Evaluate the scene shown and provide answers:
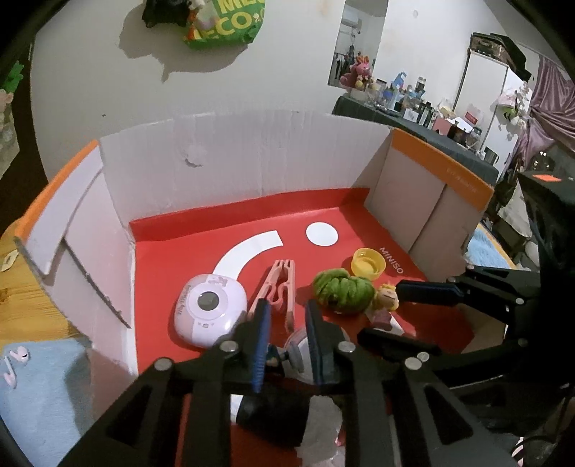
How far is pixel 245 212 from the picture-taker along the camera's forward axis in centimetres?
20.4

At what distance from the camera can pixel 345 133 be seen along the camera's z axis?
0.184 m

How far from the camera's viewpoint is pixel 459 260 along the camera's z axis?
15.7cm

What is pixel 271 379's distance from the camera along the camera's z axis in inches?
4.18

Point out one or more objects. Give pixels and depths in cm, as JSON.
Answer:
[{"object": "green wool ball", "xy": [341, 289], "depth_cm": 14.5}, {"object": "pink clip", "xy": [279, 284], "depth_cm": 16.1}, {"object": "open cardboard box", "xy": [252, 158], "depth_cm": 17.3}, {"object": "yellow cap", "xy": [368, 263], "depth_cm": 18.9}, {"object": "cluttered table", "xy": [424, 111], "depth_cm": 96.4}]

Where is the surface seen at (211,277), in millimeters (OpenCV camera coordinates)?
(-51, 19, 139)

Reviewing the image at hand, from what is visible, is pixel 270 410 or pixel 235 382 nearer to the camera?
pixel 235 382

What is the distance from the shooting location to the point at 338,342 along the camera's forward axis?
0.081 m

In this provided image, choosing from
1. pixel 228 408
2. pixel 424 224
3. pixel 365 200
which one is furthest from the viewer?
pixel 365 200

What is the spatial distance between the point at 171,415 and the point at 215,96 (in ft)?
3.944

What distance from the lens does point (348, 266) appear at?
7.57 inches

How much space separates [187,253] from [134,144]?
10.2 centimetres

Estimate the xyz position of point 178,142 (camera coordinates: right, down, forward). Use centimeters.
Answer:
(-8.2, -8.0, 13.7)

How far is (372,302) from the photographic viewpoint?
150 millimetres

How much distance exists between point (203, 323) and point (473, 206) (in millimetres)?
218

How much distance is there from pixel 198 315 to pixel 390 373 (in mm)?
103

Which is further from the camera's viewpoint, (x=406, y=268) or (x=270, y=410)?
(x=406, y=268)

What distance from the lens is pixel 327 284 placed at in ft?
0.480
